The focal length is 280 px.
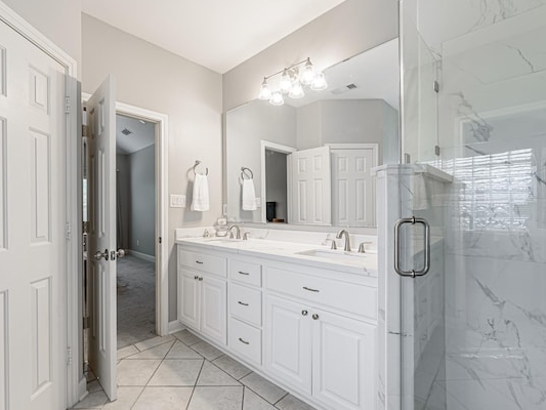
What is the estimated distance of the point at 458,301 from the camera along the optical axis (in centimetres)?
142

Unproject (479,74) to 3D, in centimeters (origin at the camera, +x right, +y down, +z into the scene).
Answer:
(99, -63, 141)

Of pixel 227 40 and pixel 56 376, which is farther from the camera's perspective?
pixel 227 40

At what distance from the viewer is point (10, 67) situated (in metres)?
1.22

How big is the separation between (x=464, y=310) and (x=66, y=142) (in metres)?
2.29

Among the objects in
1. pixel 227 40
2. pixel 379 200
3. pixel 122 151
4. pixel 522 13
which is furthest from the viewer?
pixel 122 151

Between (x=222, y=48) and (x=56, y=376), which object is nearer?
(x=56, y=376)

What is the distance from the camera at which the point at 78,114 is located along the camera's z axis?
1642 mm

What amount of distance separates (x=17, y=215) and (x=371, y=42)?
2279 mm

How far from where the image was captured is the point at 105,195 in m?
1.62

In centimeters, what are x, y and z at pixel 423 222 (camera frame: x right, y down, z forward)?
(60, 7, 115)

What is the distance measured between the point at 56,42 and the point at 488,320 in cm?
265

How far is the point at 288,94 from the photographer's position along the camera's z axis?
2.43 metres

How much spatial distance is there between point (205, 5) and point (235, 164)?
4.40 feet

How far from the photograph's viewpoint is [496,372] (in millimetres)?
1350

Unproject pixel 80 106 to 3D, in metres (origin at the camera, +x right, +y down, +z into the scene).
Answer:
(-1.17, -0.60, 1.66)

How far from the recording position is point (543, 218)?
1.28 metres

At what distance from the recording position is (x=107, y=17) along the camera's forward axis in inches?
85.3

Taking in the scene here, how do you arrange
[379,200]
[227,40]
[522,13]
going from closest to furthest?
1. [379,200]
2. [522,13]
3. [227,40]

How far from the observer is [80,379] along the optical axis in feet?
5.30

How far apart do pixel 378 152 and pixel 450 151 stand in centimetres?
49

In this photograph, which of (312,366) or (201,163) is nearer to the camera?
(312,366)

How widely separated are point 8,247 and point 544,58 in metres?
2.49
